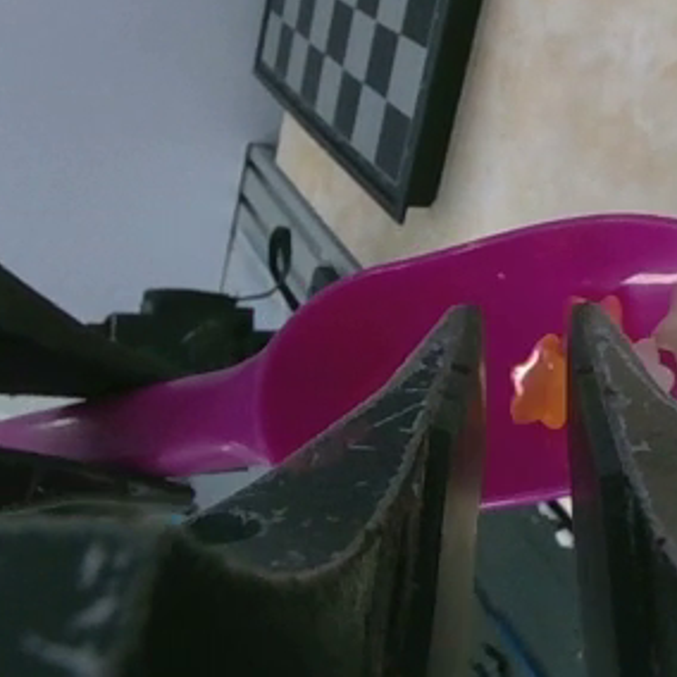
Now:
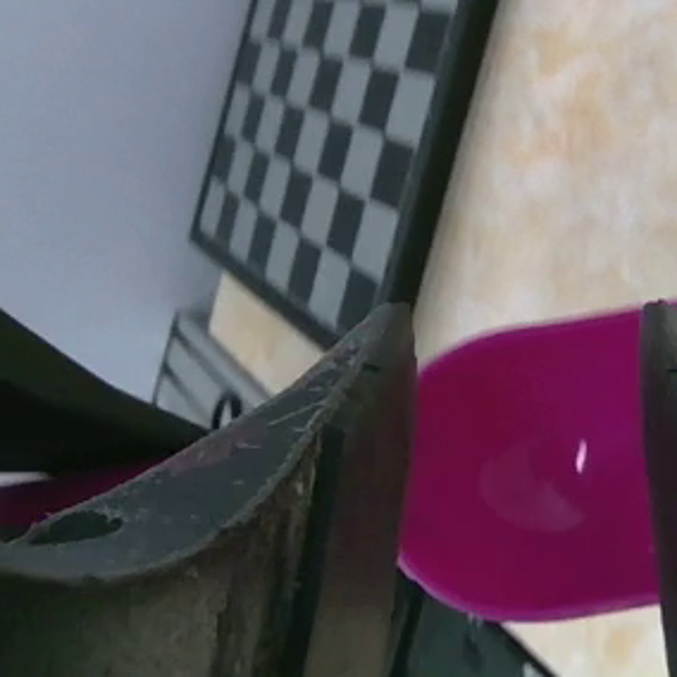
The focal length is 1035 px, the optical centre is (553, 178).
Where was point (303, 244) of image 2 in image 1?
[346, 79]
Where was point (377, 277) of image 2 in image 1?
[409, 114]
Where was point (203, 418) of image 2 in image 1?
[273, 245]
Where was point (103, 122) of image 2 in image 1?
out of view
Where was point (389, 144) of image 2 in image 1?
out of view
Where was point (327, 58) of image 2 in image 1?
out of view
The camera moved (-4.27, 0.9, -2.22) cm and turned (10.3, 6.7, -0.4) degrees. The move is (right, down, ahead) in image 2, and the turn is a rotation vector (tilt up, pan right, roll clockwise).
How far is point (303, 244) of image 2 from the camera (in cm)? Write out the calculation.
In image 1: (346, 79)
Lens distortion: small
With the camera's turn undone = (346, 79) rotated by (-10.3, -6.7, 0.4) degrees = (217, 264)
Shift in x = 217 - 303 = -86 px
Pixels from centre = 217 - 553 = -336 px
Depth = (focal length * move right - pixels from centre * move ahead) / shift = (1035 * (-4.27) - (-336) * (-2.22)) / (-86) = (-4419.45 - 745.92) / (-86) = -5165.37 / (-86) = 60.1 cm
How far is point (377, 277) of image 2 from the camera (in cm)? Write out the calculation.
In image 1: (409, 114)
Lens distortion: small
With the camera's turn undone = (409, 114) rotated by (-10.3, -6.7, 0.4) degrees = (281, 300)
Shift in x = 281 - 377 = -96 px
Pixels from centre = 281 - 553 = -272 px
Depth = (focal length * move right - pixels from centre * move ahead) / shift = (1035 * (-4.27) - (-272) * (-2.22)) / (-96) = (-4419.45 - 603.84) / (-96) = -5023.29 / (-96) = 52.3 cm
